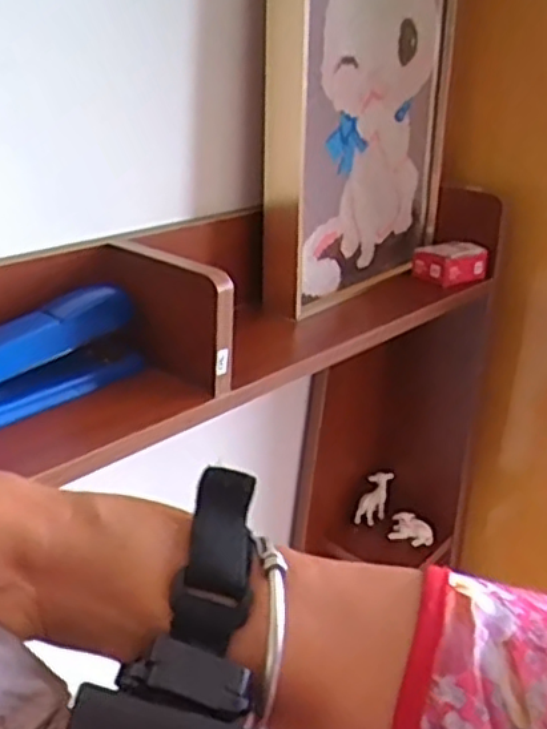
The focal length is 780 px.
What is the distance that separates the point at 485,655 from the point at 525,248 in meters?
0.60

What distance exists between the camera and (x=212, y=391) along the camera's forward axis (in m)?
0.46

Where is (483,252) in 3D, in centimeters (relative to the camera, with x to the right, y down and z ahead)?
(18.7, -10.1, 69.9)

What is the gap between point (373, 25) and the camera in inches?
22.60

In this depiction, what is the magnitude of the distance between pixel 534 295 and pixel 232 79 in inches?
16.87

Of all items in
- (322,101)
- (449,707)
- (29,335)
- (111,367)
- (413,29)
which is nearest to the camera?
(449,707)

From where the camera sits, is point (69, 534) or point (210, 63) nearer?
point (69, 534)

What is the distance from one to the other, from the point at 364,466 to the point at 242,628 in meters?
0.59

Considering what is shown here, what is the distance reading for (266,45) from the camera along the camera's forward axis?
0.53 m

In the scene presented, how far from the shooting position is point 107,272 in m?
0.49

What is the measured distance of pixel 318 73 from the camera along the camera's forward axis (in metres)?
0.55

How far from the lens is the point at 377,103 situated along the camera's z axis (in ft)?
2.00

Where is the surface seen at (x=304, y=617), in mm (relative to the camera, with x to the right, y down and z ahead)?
(10, 87, 274)

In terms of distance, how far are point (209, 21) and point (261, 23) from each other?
0.128ft

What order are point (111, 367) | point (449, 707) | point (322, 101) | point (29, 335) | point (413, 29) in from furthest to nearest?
point (413, 29) → point (322, 101) → point (111, 367) → point (29, 335) → point (449, 707)

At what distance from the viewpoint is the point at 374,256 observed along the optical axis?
680 millimetres

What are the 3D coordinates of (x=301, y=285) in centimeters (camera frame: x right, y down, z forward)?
(2.1, -6.1, 59.3)

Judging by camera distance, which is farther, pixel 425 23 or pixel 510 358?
pixel 510 358

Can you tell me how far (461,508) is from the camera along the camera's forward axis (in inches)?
34.68

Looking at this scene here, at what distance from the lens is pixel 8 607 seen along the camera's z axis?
0.27 m

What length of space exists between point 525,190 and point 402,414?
0.26 meters

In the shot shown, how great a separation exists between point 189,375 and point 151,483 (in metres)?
0.26

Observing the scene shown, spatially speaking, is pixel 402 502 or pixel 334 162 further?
pixel 402 502
